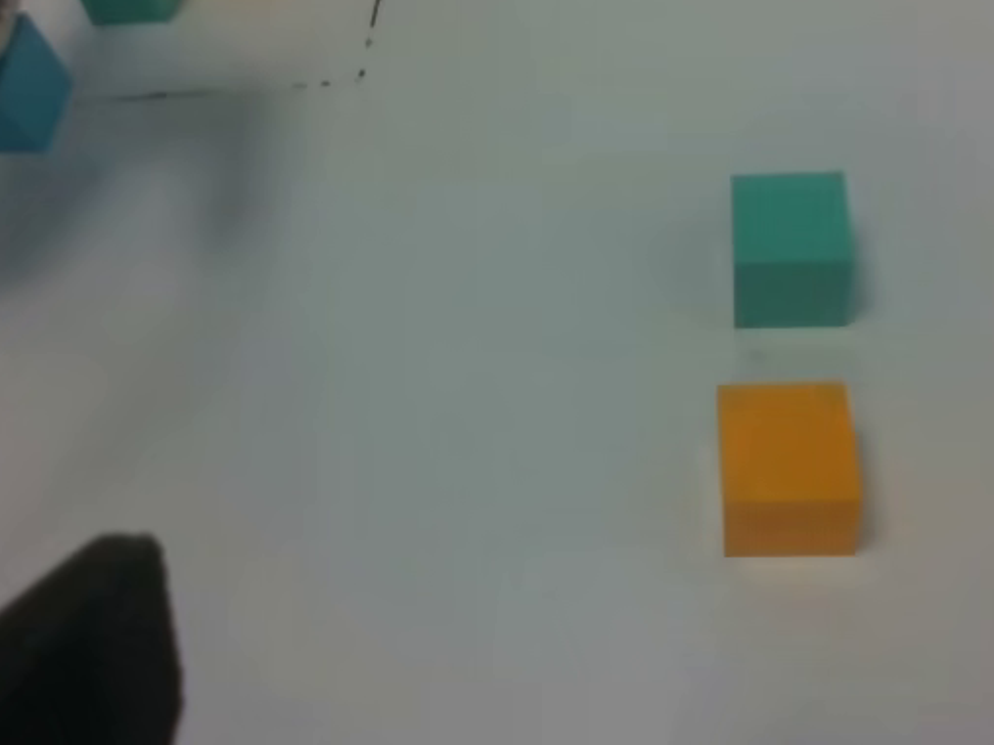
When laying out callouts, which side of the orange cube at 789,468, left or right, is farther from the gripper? Right
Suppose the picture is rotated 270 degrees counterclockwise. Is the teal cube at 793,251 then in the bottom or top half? Bottom
